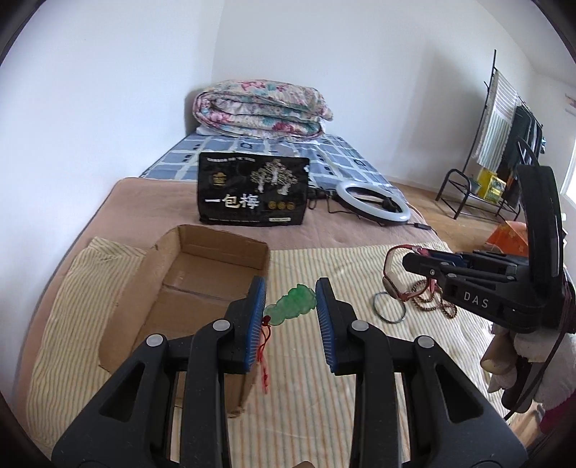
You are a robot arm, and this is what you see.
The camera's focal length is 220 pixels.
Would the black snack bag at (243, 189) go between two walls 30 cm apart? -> yes
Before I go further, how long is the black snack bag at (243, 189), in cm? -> 23.0
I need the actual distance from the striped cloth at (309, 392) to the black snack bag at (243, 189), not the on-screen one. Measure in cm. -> 38.6
